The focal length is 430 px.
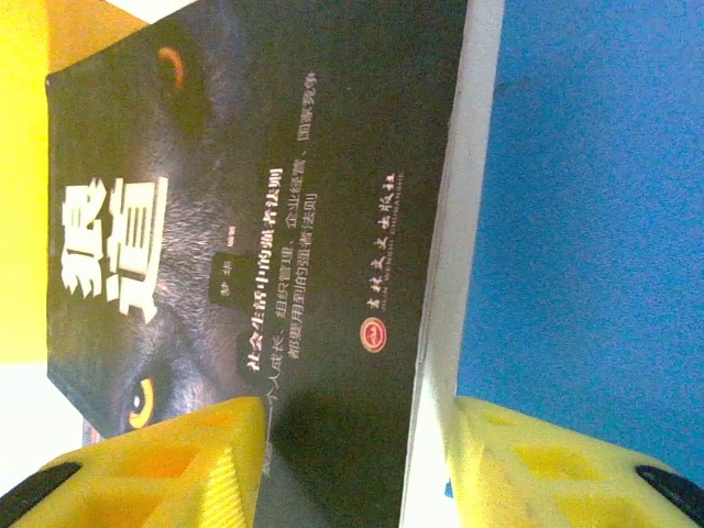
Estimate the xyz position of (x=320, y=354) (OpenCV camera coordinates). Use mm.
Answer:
(-6, 19, 89)

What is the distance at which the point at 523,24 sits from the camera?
106 millimetres

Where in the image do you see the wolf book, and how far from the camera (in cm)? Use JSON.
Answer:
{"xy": [254, 220], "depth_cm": 10.4}

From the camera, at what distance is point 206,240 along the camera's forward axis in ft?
0.39

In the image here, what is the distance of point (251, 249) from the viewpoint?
10.5 cm

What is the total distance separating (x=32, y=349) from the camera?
0.21 meters

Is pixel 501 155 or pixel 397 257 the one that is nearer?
pixel 397 257

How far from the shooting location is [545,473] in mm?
71

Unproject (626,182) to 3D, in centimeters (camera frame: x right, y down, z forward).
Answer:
(5.6, -1.7, 8.7)

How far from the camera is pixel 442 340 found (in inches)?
3.01

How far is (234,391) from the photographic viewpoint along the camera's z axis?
10.8cm

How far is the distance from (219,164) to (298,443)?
0.07 metres

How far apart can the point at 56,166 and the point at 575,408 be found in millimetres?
236

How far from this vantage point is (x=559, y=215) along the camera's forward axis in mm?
96

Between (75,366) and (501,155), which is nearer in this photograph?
(501,155)

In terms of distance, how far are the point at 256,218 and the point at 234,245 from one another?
0.01 metres

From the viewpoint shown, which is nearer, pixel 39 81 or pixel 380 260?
pixel 380 260
